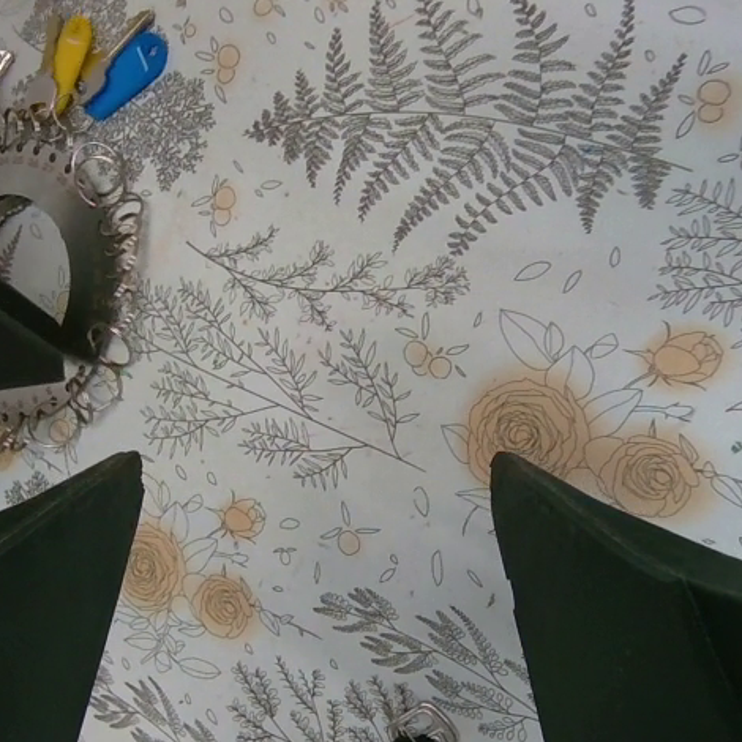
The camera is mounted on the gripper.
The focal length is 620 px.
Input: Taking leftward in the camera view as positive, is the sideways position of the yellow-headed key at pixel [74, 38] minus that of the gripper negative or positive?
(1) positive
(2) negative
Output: (1) positive
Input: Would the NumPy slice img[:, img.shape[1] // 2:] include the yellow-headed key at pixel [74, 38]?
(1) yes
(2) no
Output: (2) no
